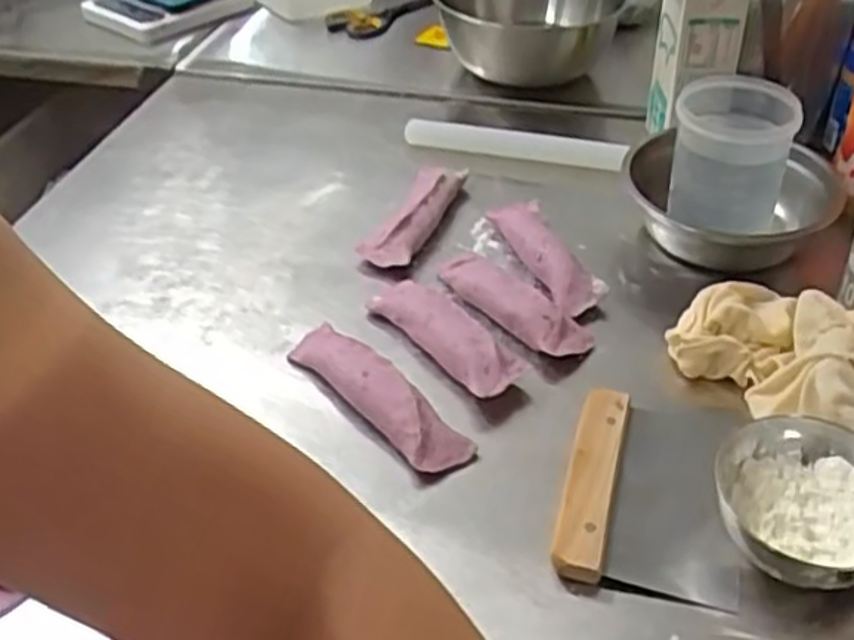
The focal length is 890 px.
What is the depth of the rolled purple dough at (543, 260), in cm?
76.3
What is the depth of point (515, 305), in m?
0.693
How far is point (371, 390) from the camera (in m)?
0.608
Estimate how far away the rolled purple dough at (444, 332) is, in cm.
67.4
